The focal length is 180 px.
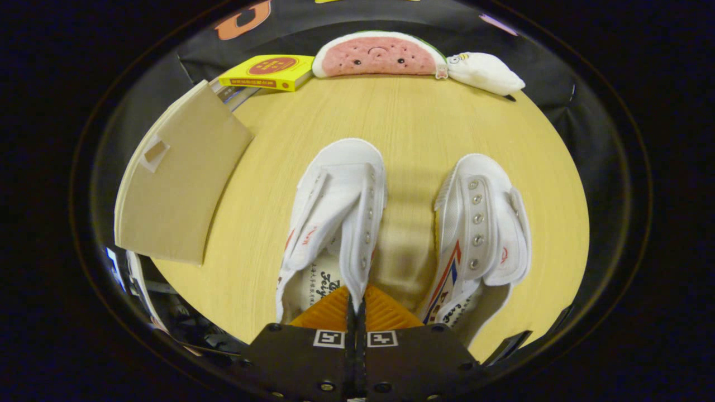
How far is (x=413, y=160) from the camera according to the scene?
8.74 inches

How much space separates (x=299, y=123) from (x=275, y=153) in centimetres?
8.0

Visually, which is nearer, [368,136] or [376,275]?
[376,275]

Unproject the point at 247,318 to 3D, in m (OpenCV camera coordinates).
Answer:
(-0.148, 0.168, 0.144)

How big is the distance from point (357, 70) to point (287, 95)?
0.18 meters

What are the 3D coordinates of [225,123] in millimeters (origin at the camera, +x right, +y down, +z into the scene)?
(-218, -149, 192)

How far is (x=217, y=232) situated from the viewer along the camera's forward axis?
0.648 ft

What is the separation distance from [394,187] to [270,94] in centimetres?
43.1

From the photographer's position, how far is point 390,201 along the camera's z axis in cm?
20.3

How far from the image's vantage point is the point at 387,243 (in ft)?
0.60

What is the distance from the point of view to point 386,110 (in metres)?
0.26

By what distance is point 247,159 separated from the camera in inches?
9.78

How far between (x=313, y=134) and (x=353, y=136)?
0.218ft

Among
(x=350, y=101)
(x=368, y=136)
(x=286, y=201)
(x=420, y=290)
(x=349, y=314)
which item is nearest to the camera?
(x=349, y=314)

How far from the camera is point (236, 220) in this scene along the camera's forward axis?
0.20 meters

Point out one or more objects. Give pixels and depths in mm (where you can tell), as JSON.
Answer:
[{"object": "pale wooden tabletop", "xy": [402, 128], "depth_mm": 245}, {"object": "yellow carton", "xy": [271, 71]}, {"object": "white plush", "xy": [485, 72]}, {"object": "watermelon-slice plush", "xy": [380, 54]}, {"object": "flat tan cardboard storage box", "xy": [179, 184]}]

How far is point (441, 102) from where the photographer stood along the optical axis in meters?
0.26

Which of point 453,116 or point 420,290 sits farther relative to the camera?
point 453,116
